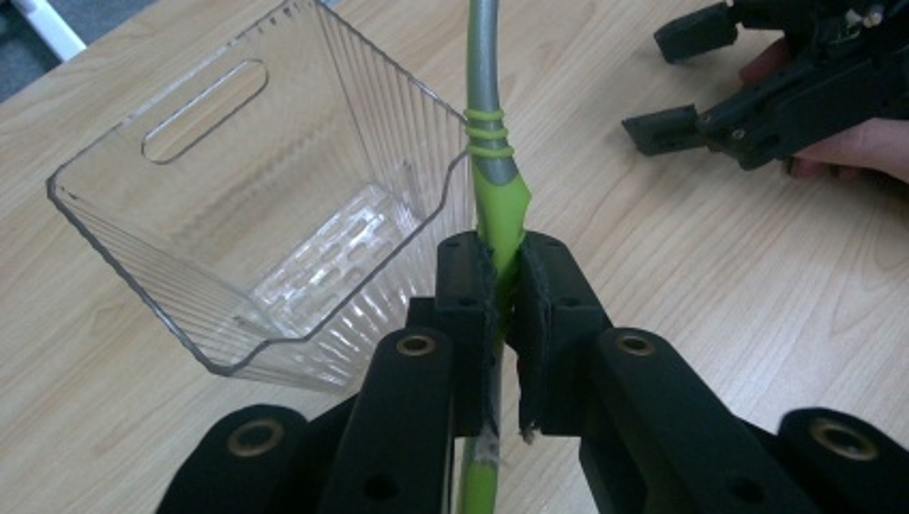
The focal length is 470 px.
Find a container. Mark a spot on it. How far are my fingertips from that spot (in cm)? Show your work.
Where the fingertips would meet: at (496, 284), depth ≈ 11.2 cm
Container: at (266, 198), depth ≈ 21.9 cm
Ahead = object depth − fingertip depth = 21.9 − 11.2 = 10.7 cm
Right of the fingertips ≈ -9.8 cm
Down from the fingertips ≈ -3.4 cm
Total distance = √(ahead² + right² + down²) = √(10.7² + (-9.8)² + (-3.4)²) = 14.9 cm
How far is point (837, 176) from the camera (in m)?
0.25
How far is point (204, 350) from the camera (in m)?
0.14
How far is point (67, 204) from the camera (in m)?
0.14
